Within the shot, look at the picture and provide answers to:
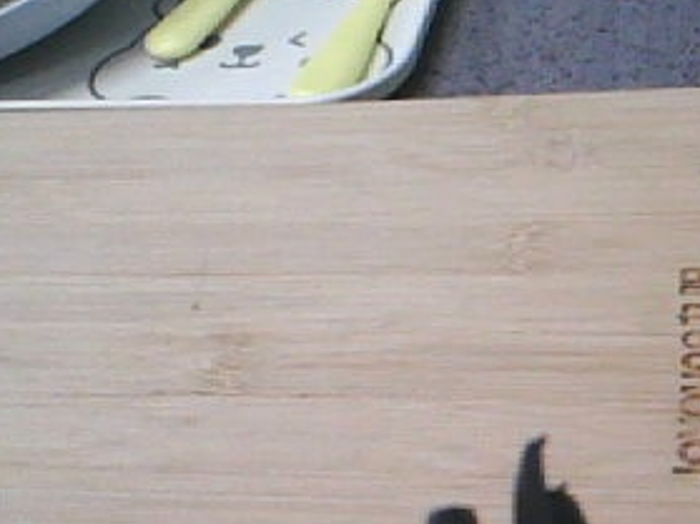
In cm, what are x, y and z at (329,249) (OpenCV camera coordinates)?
(-0.5, -0.3, 34.3)

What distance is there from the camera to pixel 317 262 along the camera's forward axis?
340mm

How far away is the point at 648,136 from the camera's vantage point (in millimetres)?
351

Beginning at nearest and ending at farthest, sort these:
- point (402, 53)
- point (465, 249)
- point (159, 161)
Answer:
point (465, 249)
point (159, 161)
point (402, 53)

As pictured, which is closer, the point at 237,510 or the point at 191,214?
the point at 237,510

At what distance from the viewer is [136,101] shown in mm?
446

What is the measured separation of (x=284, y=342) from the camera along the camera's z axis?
0.318m

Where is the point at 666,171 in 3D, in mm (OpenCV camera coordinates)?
(88, -25, 338)

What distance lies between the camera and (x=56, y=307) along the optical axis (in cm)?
34.8

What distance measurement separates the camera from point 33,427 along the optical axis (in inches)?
12.35

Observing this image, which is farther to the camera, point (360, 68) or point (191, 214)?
point (360, 68)

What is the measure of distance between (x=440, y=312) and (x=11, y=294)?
4.86 inches

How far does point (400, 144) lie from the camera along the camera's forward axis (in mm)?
375

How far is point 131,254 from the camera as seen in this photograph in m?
0.359

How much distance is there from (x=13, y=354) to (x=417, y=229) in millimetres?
111

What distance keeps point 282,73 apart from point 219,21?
0.148ft

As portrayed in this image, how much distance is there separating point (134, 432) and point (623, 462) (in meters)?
0.118

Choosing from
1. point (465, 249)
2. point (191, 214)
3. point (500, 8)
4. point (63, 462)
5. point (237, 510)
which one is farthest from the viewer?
point (500, 8)

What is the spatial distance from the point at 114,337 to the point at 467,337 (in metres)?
0.095

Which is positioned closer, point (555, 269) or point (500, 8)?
point (555, 269)

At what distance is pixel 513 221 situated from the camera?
0.336 meters

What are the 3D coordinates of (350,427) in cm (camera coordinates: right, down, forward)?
(0.0, 3.9, 29.1)

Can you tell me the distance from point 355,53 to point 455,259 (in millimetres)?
131
